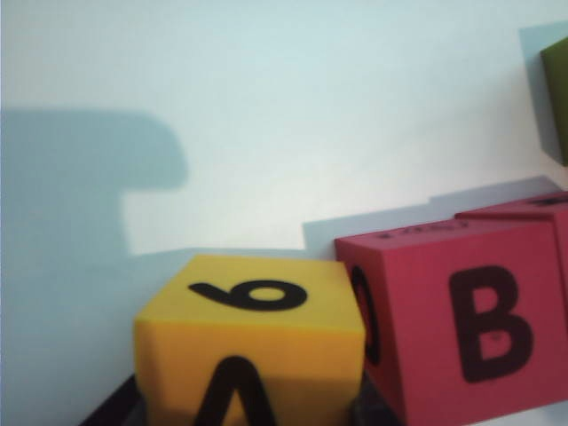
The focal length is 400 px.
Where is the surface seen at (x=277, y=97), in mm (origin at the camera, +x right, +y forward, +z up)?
(-5, 151, 44)

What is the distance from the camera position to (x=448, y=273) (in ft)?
0.353

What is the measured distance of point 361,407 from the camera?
0.267ft

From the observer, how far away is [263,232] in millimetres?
151

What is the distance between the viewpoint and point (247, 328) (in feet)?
0.272

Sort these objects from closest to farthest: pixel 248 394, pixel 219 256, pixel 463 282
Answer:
pixel 248 394 < pixel 463 282 < pixel 219 256

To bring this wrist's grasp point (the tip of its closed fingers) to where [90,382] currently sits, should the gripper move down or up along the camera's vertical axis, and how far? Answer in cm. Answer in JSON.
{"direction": "down", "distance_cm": 2.1}

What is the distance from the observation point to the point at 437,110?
160mm

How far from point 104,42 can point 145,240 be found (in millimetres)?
71

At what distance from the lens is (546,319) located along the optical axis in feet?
0.367

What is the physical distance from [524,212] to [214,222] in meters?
0.102

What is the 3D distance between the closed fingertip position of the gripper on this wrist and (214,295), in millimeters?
21

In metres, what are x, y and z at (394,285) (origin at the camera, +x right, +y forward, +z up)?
(0.027, 0.105, -0.019)

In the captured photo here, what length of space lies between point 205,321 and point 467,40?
0.491 feet

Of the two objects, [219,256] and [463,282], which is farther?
[219,256]

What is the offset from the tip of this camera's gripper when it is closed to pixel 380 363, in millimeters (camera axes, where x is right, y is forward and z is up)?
(35, 24, -6)

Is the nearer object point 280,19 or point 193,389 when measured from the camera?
point 193,389

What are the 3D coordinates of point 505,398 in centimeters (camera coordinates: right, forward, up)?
(5.8, 11.0, -5.0)

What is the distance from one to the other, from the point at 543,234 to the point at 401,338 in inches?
1.94

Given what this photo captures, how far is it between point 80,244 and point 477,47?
169 millimetres

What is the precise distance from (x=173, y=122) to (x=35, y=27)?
56 mm

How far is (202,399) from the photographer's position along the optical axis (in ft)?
0.280

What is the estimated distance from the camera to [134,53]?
14.4cm

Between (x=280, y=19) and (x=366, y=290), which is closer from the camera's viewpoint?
(x=366, y=290)

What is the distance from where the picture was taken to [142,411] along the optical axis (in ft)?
0.270

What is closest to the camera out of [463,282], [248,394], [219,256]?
[248,394]

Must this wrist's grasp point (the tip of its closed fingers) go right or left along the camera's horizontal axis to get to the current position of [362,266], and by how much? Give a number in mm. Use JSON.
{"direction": "right", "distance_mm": 31}
